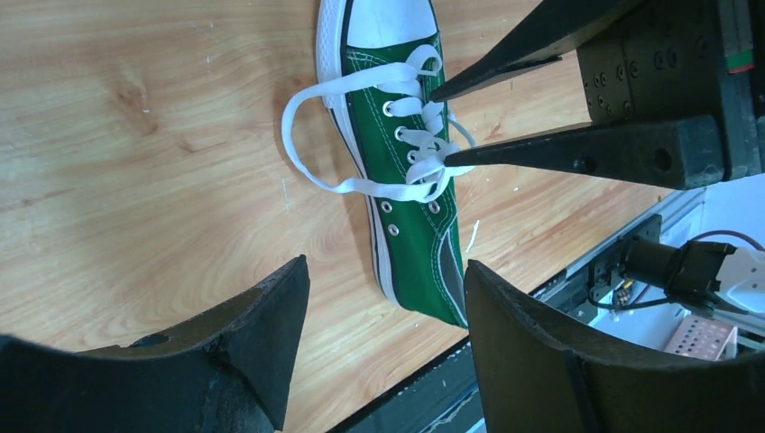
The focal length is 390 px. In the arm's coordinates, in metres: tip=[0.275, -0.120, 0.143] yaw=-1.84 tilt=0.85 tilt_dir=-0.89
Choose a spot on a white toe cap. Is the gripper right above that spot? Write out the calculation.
White toe cap: pixel (389, 23)
Spot straight below the gripper: (272, 205)
Gap right in the picture ~ 0.060 m
Gap up in the picture ~ 0.111 m
Picture right, in the arm's axes = (cos(yaw), sin(yaw)) = (cos(-1.84), sin(-1.84)) = (-0.266, -0.964)
Picture up, in the arm's axes = (-sin(yaw), cos(yaw)) = (0.964, -0.266)
Move = gap right * picture right + gap up * picture up = 0.060 * (-0.266, -0.964) + 0.111 * (0.964, -0.266) = (0.091, -0.087) m
Target = tip + move = (0.275, -0.120) + (0.091, -0.087) = (0.366, -0.207) m
Length of the move = sqrt(0.091**2 + (-0.087)**2) = 0.126 m
Lined up (within 0.02 m)? 0.126 >= 0.02, so no
